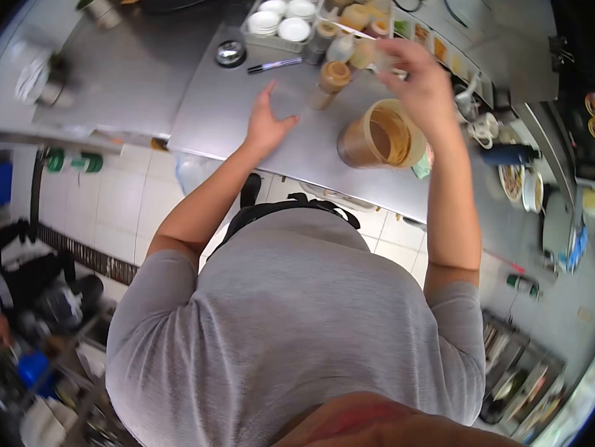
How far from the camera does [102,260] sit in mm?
1230

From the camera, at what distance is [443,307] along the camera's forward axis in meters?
0.234

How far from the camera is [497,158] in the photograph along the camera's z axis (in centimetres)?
58.0

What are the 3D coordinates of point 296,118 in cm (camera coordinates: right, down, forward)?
(-0.1, -19.4, 39.3)

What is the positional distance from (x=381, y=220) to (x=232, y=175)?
136.3cm

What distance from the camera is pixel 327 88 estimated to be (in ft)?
1.219

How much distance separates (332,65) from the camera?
0.329 meters

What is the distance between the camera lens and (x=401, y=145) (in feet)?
1.461

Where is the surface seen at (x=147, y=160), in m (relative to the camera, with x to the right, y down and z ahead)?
(-0.958, -0.409, 1.189)

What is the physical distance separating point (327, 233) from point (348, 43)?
0.392 meters

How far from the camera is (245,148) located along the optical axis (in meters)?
0.365

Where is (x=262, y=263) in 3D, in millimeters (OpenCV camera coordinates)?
(-30, 35, 194)

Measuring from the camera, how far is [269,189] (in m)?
1.358

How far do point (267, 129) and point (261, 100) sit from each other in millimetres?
64

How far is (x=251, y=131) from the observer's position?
37.0 cm
